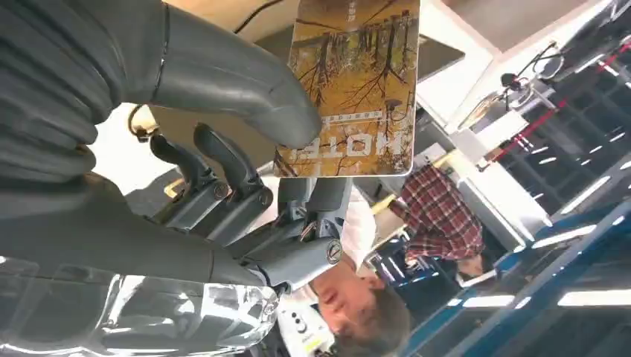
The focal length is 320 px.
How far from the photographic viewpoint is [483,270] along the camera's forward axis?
6.626 feet

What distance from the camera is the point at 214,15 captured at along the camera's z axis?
426 mm

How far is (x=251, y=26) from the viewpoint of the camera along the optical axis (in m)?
0.470

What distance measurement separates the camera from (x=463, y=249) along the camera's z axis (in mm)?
2025

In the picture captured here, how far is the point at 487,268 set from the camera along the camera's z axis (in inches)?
79.59

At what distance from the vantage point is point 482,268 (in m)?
2.021
